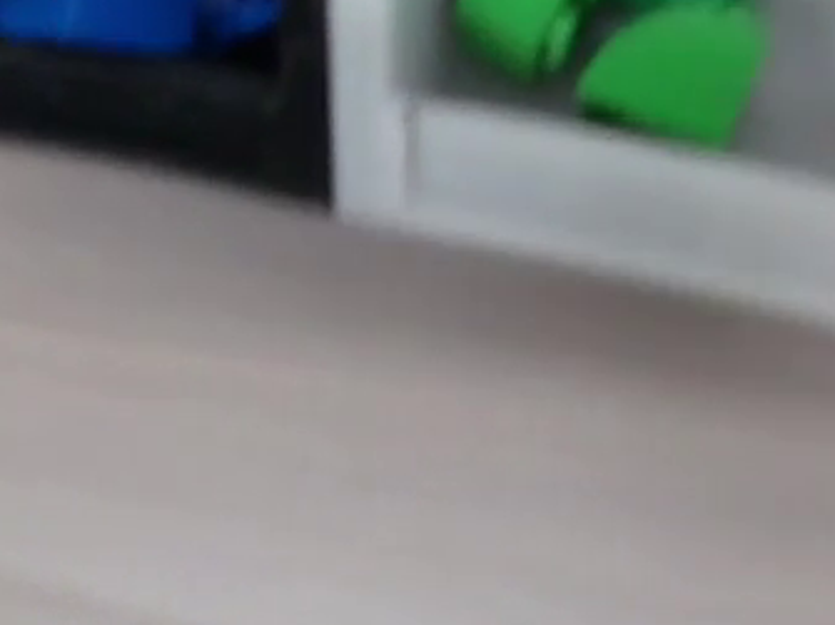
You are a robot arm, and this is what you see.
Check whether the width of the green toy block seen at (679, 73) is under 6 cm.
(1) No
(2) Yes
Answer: 2
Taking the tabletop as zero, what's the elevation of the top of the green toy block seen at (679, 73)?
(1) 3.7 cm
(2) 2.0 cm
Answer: 1
